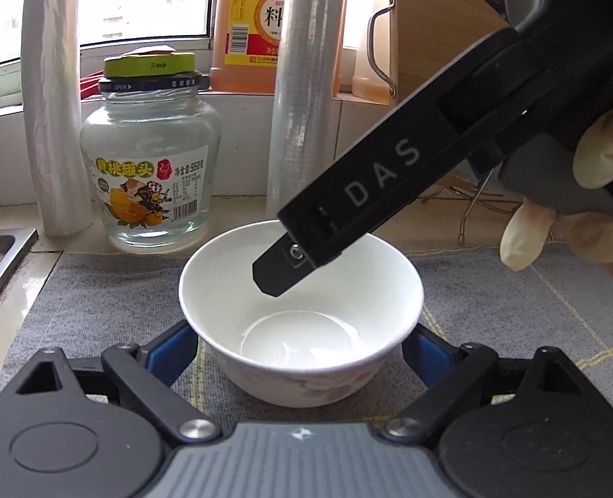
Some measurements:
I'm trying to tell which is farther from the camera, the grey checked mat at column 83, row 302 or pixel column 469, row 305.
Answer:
pixel column 469, row 305
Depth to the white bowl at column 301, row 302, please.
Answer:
199 mm
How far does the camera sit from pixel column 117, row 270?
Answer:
228 mm
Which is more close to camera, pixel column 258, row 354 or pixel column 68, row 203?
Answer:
pixel column 258, row 354
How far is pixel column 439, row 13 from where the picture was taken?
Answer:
263 mm
